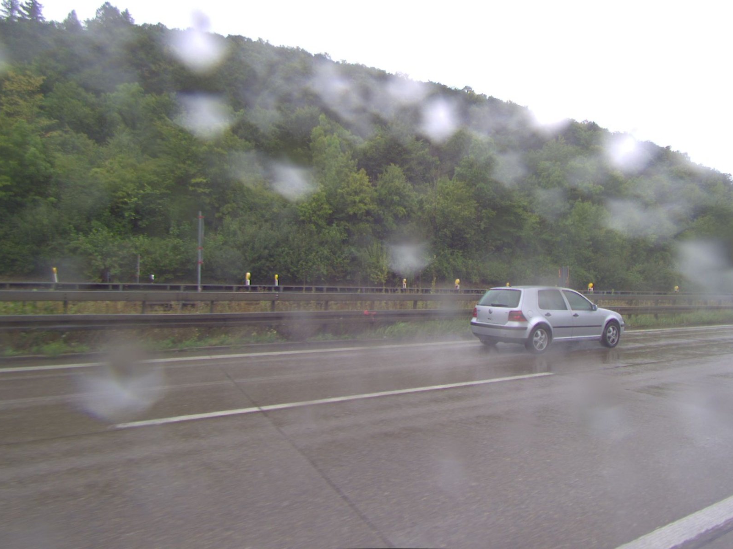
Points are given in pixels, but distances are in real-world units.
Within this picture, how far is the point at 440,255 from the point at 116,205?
88.9ft

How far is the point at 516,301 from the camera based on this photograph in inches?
362

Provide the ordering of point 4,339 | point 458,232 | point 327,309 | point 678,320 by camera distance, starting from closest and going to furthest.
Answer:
1. point 4,339
2. point 327,309
3. point 678,320
4. point 458,232

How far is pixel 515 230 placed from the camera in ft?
157

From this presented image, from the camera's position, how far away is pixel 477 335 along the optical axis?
342 inches

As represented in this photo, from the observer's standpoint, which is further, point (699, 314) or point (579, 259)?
point (579, 259)

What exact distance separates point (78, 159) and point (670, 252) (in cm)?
7554

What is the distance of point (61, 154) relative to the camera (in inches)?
1399

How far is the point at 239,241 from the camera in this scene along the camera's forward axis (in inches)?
1336

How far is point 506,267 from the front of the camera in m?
46.9

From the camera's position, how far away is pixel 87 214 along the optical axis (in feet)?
106

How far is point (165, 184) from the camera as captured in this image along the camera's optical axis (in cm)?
3544

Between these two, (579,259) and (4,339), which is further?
(579,259)

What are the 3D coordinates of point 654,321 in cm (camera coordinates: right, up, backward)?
(1157, -181, -1732)

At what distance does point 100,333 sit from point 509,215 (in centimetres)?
4551

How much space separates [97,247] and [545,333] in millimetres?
30191

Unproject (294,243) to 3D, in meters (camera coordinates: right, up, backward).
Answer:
(-5.54, 2.33, -35.68)

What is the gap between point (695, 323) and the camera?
18.4m

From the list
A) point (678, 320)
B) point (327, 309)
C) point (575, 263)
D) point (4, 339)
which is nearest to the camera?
point (4, 339)

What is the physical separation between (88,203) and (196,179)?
7380 millimetres

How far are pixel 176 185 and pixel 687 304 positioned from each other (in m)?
34.9

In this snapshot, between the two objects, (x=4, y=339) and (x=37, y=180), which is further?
(x=37, y=180)

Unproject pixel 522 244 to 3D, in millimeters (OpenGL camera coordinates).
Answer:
(18615, 3463, -52427)
